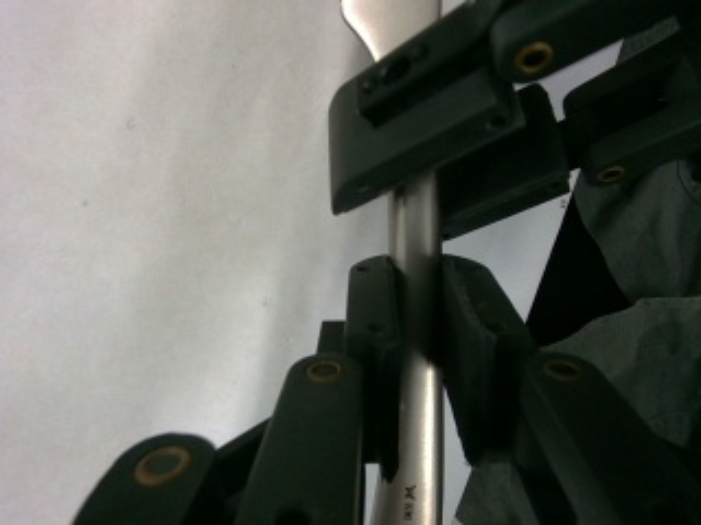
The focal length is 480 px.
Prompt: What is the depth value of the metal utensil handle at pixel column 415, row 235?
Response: Depth: 3.7 in.

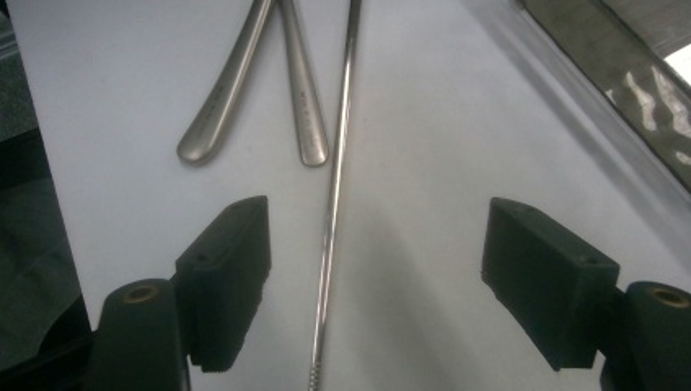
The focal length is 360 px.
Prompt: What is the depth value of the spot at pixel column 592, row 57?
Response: Depth: 6.4 in.

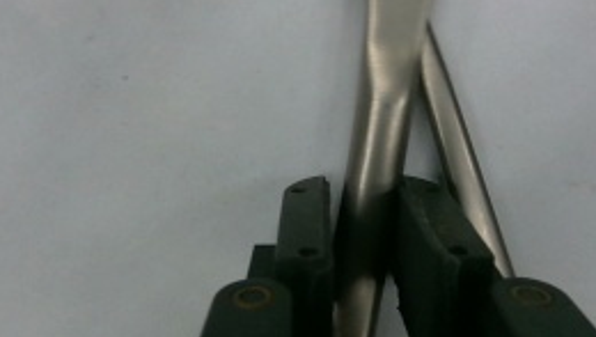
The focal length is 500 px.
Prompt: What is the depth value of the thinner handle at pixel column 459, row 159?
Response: Depth: 4.1 in.

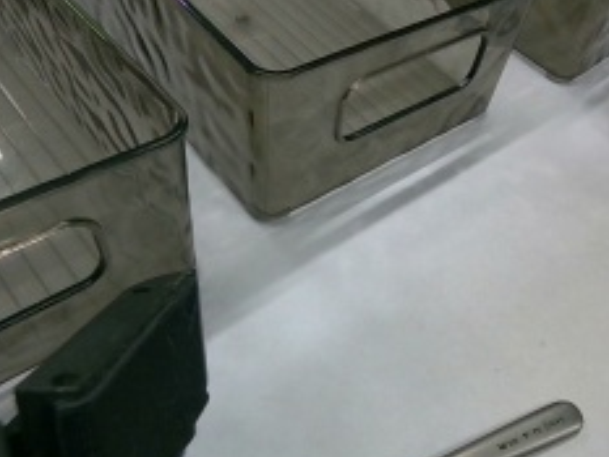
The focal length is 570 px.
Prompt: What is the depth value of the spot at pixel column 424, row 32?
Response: Depth: 8.5 in.

